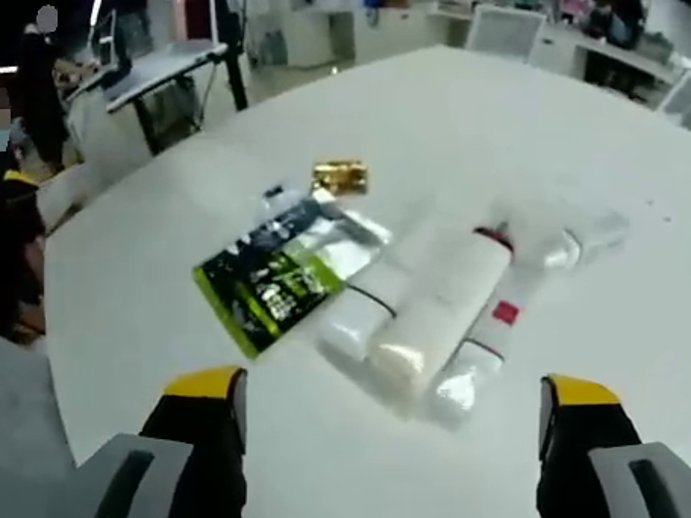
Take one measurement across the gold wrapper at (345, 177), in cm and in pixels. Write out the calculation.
Actual size ≈ 6.3 cm
Endpoints: (312, 177), (367, 177)
Apparent size = 367 - 312 = 55 px
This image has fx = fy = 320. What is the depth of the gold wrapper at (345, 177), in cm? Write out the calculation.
Depth = focal length * actual size / apparent size = 320 * 6.3 / 55 = 36.7 cm
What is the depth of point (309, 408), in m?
0.18
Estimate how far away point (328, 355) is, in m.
0.21
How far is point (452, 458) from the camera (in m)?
0.15
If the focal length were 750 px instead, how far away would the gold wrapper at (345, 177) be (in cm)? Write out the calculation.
Depth = focal length * actual size / apparent size = 750 * 6.3 / 55 = 85.9 cm
